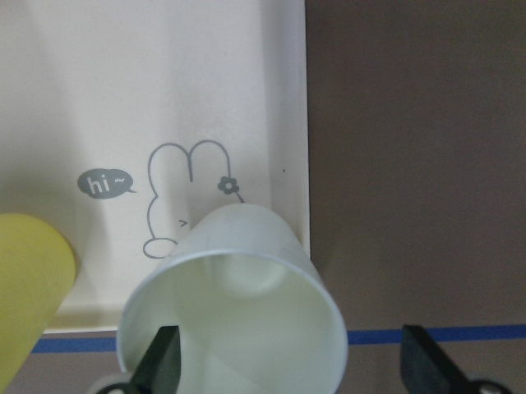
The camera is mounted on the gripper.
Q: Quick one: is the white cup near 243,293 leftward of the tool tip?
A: Yes
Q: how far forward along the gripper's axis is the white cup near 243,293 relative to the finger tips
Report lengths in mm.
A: Roughly 57 mm ahead of the tips.
